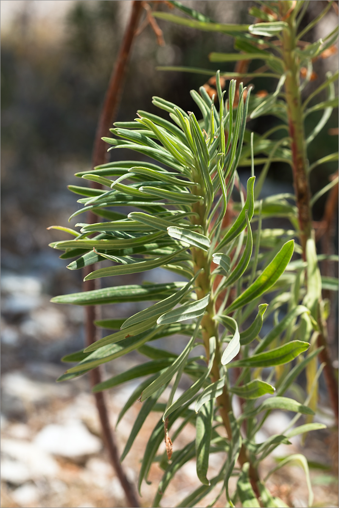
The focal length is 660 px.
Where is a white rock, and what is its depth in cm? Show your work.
Position in the image: (68, 440)
Edges: (35, 437), (101, 444)
Size in the image = √((101 − 35)² + (444 − 437)²) = 66 px
True size ≈ 10.2 cm
Distance from the camera = focal length × true size ÷ size in the image = 660 × 10.2 ÷ 66 = 102.0 cm
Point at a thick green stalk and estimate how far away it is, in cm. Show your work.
Position in the image: (211, 330)
Edges: (194, 188), (257, 495)
Size in the image = √((257 − 194)² + (495 − 188)²) = 313 px
True size ≈ 17.4 cm
Distance from the camera = focal length × true size ÷ size in the image = 660 × 17.4 ÷ 313 = 36.7 cm
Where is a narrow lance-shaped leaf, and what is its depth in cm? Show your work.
Position in the image: (119, 294)
Edges: (51, 300), (185, 284)
Size in the image = √((185 − 51)² + (300 − 284)²) = 135 px
True size ≈ 7.1 cm
Distance from the camera = focal length × true size ÷ size in the image = 660 × 7.1 ÷ 135 = 34.7 cm
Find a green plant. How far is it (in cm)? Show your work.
Position in the image: (200, 299)
Edges: (158, 98), (231, 503)
Size in the image = √((231 − 158)² + (503 − 98)²) = 412 px
True size ≈ 21.8 cm
Distance from the camera = focal length × true size ÷ size in the image = 660 × 21.8 ÷ 412 = 34.9 cm
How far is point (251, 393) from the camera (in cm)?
35.9
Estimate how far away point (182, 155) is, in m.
0.339
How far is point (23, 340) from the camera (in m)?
1.433
